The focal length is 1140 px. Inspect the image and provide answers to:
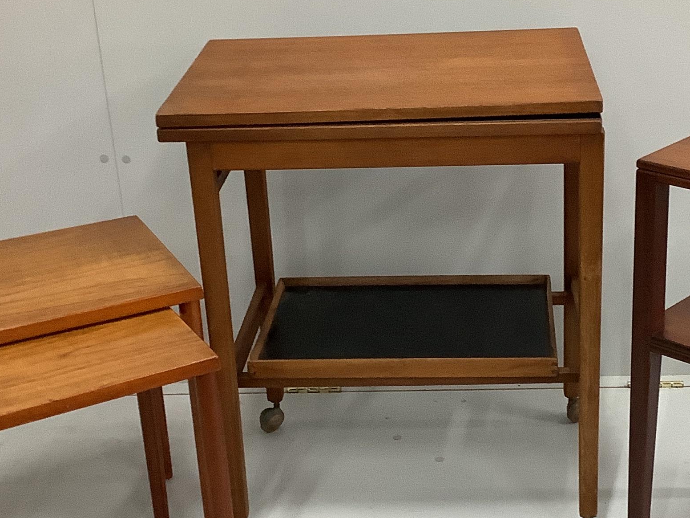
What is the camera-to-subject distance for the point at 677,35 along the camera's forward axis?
2162mm

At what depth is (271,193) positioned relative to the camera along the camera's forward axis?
239cm

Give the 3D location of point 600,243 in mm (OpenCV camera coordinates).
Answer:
(379, -23, 1670)

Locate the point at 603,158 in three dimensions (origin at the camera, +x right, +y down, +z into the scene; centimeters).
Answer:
(38, -15, 166)

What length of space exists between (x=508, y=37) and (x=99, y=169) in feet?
2.92

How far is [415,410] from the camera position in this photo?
2.37 metres

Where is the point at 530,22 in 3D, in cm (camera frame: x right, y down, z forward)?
(35, -45, 219)

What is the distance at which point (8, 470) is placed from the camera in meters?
2.28

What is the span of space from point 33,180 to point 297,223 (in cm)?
54

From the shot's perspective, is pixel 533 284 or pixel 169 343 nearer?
pixel 169 343

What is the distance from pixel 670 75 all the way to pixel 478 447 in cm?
82

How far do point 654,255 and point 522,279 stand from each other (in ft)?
2.25

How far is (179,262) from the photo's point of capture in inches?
83.4

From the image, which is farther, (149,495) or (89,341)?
(149,495)

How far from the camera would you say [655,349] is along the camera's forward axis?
160 cm

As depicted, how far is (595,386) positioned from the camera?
1.80 meters

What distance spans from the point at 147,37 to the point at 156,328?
824 millimetres

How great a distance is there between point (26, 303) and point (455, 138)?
660mm

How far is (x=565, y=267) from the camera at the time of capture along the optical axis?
2.23m

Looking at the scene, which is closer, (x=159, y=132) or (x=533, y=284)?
(x=159, y=132)

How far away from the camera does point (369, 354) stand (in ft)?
6.52
